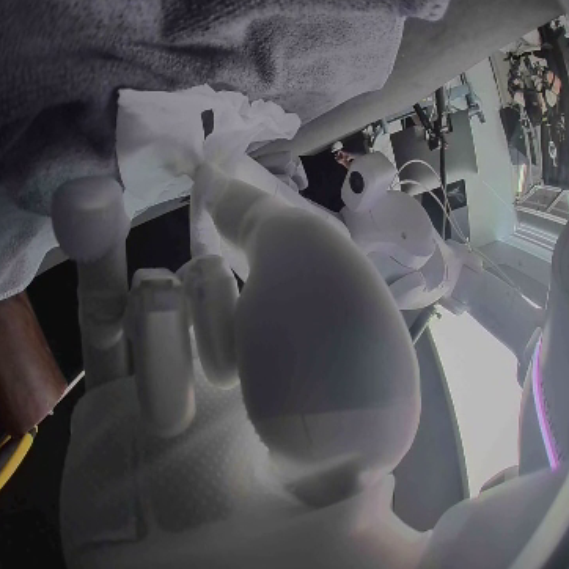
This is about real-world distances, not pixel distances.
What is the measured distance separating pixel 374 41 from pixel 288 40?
60mm

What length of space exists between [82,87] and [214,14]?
32mm

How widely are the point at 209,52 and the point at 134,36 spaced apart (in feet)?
0.083

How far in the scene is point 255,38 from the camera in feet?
0.171

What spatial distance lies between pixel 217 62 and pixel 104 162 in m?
0.067

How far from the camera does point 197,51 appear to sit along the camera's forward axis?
43mm

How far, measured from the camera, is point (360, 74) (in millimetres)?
123

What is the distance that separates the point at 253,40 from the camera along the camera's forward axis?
53 mm

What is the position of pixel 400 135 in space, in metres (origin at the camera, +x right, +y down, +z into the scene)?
(0.693, -0.642, 1.013)

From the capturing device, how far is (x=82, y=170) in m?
0.059

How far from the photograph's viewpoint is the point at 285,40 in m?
0.056

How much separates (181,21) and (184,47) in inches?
0.47

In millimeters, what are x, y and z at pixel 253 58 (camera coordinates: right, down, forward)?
(-8, -66, 59)

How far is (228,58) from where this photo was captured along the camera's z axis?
0.052 meters

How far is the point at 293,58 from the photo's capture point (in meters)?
0.069

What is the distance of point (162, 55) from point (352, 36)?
8.3 centimetres

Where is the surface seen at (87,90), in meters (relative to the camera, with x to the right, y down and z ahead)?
(-0.040, -0.032, 0.023)

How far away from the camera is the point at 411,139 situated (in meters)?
0.994
